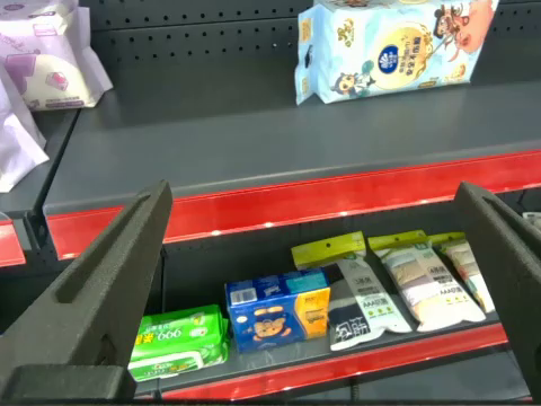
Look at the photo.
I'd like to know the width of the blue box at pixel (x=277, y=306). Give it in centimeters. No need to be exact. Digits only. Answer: 16
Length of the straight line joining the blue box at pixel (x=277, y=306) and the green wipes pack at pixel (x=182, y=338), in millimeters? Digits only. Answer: 157
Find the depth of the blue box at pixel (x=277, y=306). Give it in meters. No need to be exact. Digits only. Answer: 0.57
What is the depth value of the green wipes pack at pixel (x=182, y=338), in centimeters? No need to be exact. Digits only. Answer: 57
